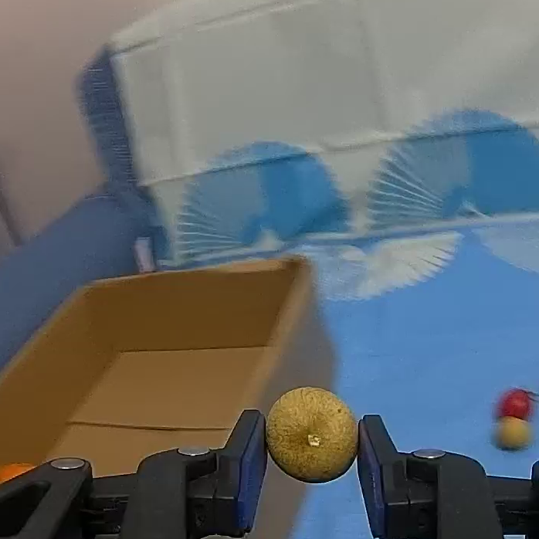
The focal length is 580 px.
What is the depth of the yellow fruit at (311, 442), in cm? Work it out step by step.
Actual size ~ 2.4 cm
Edges: (311, 387), (311, 483)
Apparent size = 483 - 387 = 96 px
Depth = focal length * actual size / apparent size = 580 * 2.4 / 96 = 14.5 cm
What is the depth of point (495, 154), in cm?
73.5
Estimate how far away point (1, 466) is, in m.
0.476
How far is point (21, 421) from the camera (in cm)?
51.5
